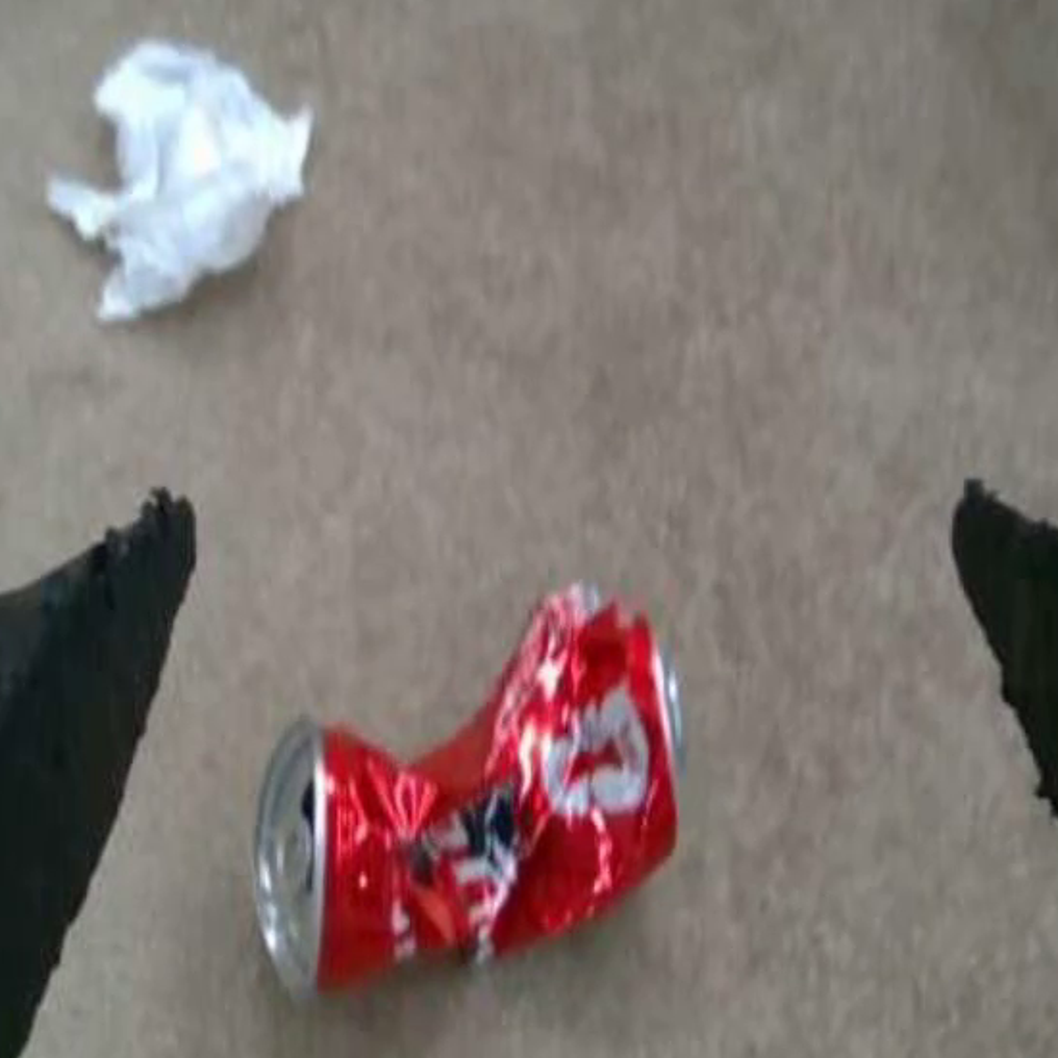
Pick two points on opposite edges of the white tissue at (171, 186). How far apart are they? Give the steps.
Physical size ~ 10.9 cm
Edge pixels: (98, 314), (239, 69)
Size in pixels = sqrt((239 - 98)**2 + (314 - 69)**2) = 283 px
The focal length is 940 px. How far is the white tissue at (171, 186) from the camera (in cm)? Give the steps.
Depth = focal length * physical size / size in pixels = 940 * 10.9 / 283 = 36.2 cm
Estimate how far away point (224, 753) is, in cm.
29.9
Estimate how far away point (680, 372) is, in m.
0.39
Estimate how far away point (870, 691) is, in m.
0.34
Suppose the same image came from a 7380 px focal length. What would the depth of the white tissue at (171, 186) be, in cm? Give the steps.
Depth = focal length * physical size / size in pixels = 7380 * 10.9 / 283 = 284.2 cm
